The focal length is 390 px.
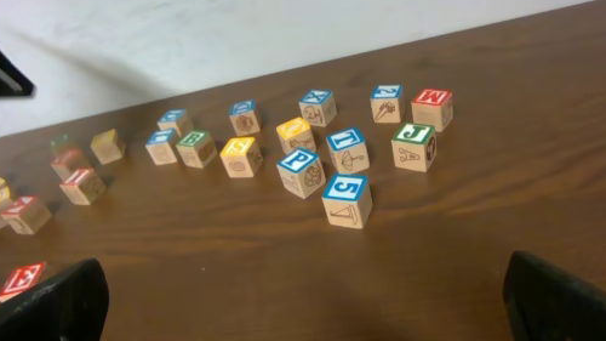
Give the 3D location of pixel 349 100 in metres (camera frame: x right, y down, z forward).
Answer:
(0.057, -0.087, 0.483)

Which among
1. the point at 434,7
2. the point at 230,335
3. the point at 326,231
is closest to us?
the point at 230,335

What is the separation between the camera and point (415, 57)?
0.534 m

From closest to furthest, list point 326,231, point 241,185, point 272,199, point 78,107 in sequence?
point 326,231 → point 272,199 → point 241,185 → point 78,107

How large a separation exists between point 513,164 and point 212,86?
0.458 m

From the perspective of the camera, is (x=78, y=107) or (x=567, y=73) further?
(x=78, y=107)

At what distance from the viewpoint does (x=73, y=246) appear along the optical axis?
0.390m

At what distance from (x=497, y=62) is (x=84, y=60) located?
1.956 ft

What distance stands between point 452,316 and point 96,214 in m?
0.365

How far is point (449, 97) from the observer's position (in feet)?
1.241

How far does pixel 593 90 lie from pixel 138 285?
45.7cm

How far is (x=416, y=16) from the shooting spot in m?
0.558

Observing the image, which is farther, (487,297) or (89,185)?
(89,185)

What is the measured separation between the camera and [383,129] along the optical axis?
1.367 feet

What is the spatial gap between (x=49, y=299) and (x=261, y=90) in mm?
515

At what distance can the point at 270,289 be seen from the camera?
29.1 centimetres

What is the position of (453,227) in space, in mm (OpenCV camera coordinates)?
(111, 42, 294)

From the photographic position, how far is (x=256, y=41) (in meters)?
0.582

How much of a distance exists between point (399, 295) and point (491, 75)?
0.307 meters

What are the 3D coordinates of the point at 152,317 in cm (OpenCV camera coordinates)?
(-11.3, 11.0, 29.9)

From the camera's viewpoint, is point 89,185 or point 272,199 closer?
point 272,199

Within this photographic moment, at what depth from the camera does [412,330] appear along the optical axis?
0.242 metres

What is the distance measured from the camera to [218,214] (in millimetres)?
374
